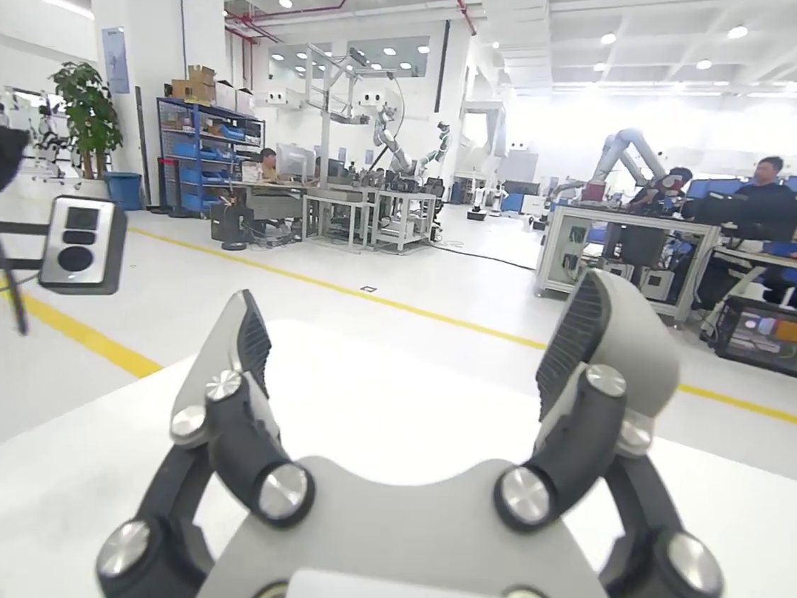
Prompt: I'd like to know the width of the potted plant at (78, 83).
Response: Around 0.584 m, I'd say.

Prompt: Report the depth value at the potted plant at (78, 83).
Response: Maybe 3.908 m.

